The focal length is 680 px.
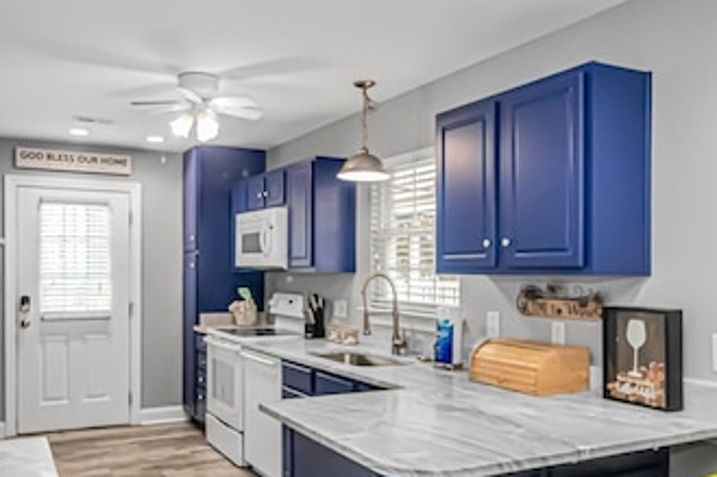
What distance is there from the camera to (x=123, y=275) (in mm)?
5960

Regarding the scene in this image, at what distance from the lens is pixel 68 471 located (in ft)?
14.9

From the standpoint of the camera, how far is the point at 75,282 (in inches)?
226

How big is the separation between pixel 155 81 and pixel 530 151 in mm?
2202

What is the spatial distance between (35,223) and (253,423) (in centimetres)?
267

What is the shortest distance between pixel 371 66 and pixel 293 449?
213cm

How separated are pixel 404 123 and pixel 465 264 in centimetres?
138

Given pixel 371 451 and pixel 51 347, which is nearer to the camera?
pixel 371 451

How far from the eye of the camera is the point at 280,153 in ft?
19.7

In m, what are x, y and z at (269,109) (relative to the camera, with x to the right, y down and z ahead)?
(-0.63, -0.88, 4.68)

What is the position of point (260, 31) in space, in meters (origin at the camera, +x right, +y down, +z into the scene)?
(-0.46, -0.94, 3.12)

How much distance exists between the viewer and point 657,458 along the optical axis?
2548mm

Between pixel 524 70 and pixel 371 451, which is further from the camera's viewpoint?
pixel 524 70

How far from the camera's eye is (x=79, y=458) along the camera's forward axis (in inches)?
191

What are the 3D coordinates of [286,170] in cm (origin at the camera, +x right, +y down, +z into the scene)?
(-55, -50, 510)

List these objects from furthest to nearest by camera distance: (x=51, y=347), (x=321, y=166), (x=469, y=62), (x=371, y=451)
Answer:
(x=51, y=347), (x=321, y=166), (x=469, y=62), (x=371, y=451)

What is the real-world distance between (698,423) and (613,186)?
0.90m

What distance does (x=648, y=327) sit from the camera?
8.72 feet

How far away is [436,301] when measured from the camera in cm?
400

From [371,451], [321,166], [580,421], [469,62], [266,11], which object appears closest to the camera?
[371,451]

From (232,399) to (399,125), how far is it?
227 centimetres

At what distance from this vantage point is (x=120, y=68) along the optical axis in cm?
361

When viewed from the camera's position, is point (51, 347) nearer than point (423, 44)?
No
